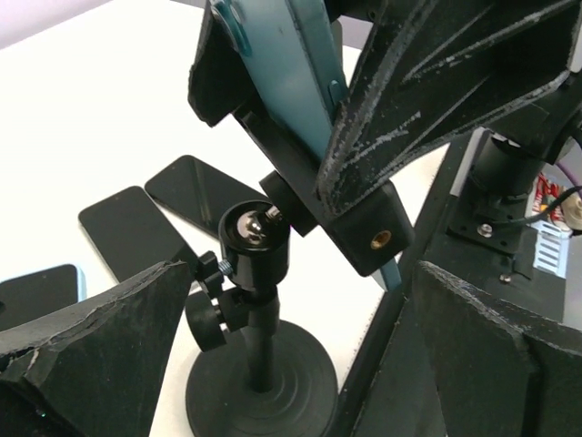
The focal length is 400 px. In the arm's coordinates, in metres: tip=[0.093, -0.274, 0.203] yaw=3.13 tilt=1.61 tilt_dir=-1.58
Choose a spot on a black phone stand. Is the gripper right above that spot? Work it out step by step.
Black phone stand: at (262, 389)
Going straight down, the gripper lands at: (290, 418)
Offset right in the picture ~ -0.022 m
Offset up in the picture ~ 0.018 m
Picture right, in the arm's axes = (cos(yaw), sin(yaw)) = (cos(3.13), sin(3.13)) = (-1.000, 0.012)
Picture up, in the arm's axes = (-sin(yaw), cos(yaw)) = (-0.012, -1.000)
Move = offset right * picture right + offset up * picture up = -0.022 * (-1.000, 0.012) + 0.018 * (-0.012, -1.000) = (0.022, -0.018) m
Target = tip + move = (0.093, -0.274) + (0.022, -0.018) = (0.115, -0.292) m
Length of the move = sqrt(0.022**2 + (-0.018)**2) = 0.028 m
Lined up (within 0.02 m)? 0.028 >= 0.02, so no
